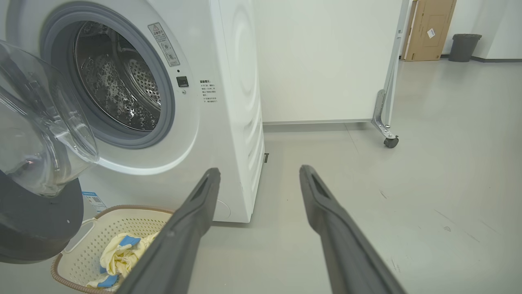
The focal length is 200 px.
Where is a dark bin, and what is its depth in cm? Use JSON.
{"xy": [465, 47], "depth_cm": 226.0}
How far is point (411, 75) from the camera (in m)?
1.908
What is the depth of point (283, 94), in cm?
103.3
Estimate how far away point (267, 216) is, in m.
0.672
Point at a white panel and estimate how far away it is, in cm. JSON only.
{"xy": [326, 61], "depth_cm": 93.5}
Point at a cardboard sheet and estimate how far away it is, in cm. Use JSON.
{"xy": [428, 28], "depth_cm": 226.8}
